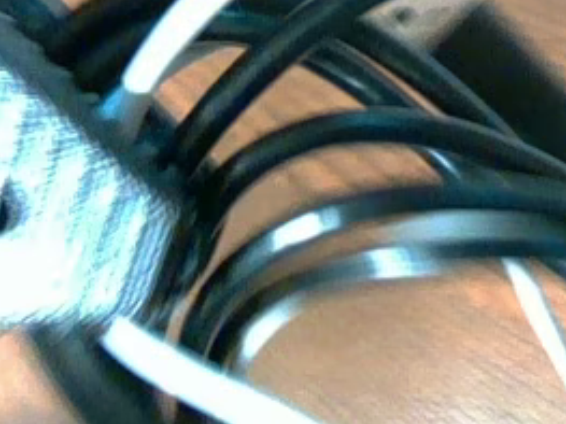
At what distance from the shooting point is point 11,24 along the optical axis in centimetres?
8.3

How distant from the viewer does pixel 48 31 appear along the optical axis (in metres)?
0.084

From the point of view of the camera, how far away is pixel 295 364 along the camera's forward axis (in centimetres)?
35.4

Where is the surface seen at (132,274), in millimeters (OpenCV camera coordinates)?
(-15, 6, 75)

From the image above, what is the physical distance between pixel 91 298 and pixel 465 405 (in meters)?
0.254

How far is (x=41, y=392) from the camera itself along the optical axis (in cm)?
45.9

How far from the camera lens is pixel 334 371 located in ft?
1.113

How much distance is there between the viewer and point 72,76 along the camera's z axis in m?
0.081

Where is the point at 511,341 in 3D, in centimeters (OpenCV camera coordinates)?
(10.0, 5.6, 29.2)

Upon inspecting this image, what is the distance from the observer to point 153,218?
0.245 feet

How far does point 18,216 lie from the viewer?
0.238 feet

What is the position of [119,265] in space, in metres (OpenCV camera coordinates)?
(-0.016, 0.006, 0.074)

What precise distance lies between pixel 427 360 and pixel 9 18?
10.32 inches

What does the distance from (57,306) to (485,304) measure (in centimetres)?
25.8

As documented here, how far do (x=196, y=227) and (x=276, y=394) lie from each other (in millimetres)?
289

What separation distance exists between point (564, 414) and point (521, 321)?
1.73 inches

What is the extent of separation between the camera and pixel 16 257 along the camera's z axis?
7.3 cm
